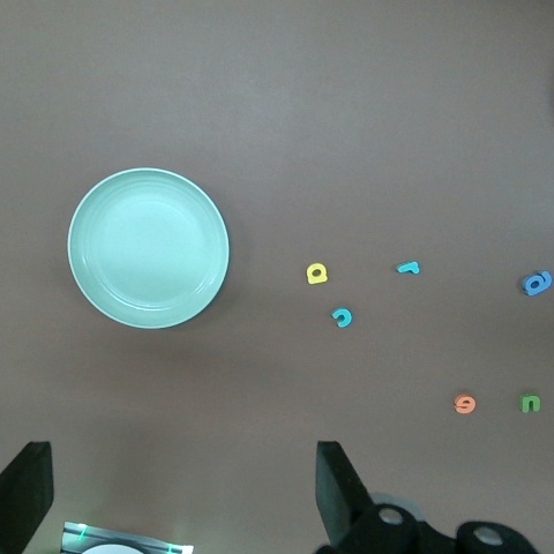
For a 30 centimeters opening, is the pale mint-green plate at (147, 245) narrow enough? Yes.
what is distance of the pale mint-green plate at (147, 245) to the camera 56.6 centimeters.
